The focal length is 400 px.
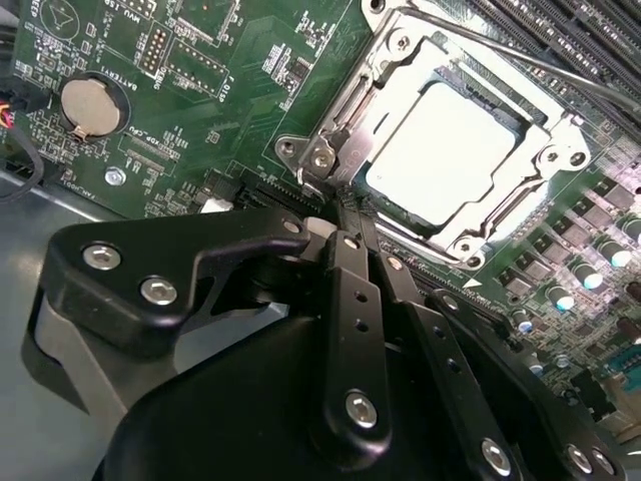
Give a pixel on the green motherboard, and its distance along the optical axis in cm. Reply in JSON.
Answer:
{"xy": [200, 121], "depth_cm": 14.5}

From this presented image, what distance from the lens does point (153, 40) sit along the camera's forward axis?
131 mm

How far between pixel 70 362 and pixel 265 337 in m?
0.04

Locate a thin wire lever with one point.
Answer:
(568, 75)

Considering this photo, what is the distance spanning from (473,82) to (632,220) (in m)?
0.09

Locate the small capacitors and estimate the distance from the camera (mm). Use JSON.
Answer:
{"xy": [601, 251], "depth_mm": 167}

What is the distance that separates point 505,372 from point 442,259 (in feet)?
0.25

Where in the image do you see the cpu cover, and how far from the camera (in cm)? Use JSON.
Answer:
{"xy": [545, 166], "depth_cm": 14.5}

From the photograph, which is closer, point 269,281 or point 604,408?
point 269,281

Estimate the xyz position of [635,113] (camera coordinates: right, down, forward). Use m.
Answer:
(0.111, -0.044, 0.137)

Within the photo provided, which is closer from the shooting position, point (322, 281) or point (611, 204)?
point (322, 281)

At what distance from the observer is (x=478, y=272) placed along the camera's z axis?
0.18 meters

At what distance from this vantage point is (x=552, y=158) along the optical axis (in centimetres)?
14.4

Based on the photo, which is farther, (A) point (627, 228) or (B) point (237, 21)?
(A) point (627, 228)

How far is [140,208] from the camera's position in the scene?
0.16 m

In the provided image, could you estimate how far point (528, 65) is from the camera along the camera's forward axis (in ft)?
0.43

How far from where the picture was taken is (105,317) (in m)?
0.07

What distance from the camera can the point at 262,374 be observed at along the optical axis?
0.07 meters

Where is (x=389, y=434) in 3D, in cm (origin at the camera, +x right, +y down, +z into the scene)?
(1.1, 3.1, 6.2)

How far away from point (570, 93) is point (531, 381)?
0.330 ft

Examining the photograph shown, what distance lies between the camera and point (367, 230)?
0.440 feet
